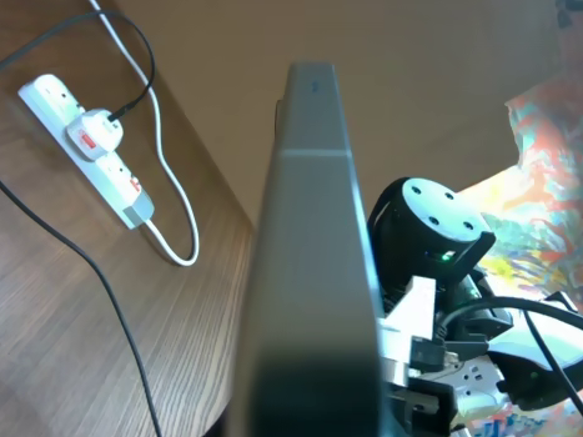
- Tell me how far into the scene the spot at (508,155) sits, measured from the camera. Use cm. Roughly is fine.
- 93cm
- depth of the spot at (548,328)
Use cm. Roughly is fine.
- 37cm
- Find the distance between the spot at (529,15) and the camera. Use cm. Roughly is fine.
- 79cm
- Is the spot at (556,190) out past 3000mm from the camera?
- no
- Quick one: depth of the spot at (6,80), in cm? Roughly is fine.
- 44cm
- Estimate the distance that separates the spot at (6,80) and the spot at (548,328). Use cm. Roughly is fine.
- 61cm
